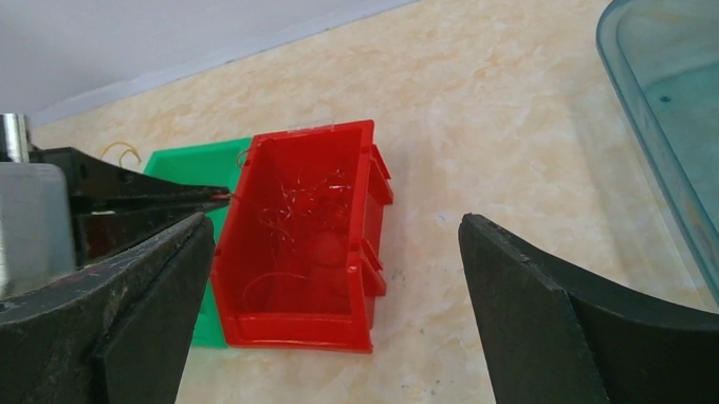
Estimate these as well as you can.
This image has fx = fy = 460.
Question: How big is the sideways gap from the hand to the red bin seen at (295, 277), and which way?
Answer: 1.8 in left, approximately.

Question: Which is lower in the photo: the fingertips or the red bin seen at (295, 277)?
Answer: The red bin seen at (295, 277) is lower in the photo.

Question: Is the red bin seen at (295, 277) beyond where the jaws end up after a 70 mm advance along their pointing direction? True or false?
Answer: True.

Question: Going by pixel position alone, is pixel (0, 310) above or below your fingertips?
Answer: In the 2D image, pixel (0, 310) is below the fingertips.

